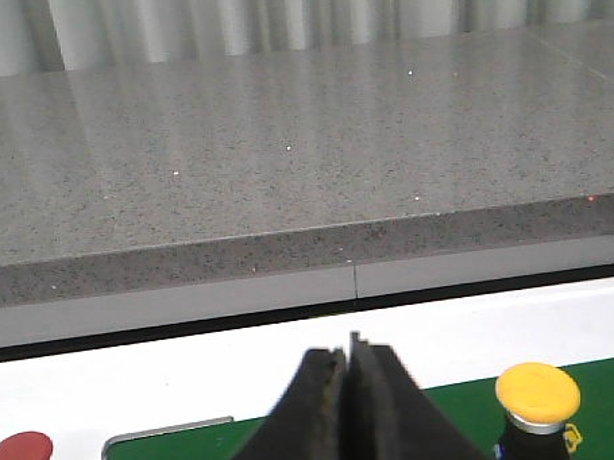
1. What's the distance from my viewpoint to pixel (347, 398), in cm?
11.2 cm
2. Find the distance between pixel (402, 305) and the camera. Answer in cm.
63.4 cm
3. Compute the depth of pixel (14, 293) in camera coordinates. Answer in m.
0.579 m
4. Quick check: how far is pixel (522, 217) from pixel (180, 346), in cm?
32.6 cm
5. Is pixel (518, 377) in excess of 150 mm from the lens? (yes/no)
yes
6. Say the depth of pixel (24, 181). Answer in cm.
71.8 cm
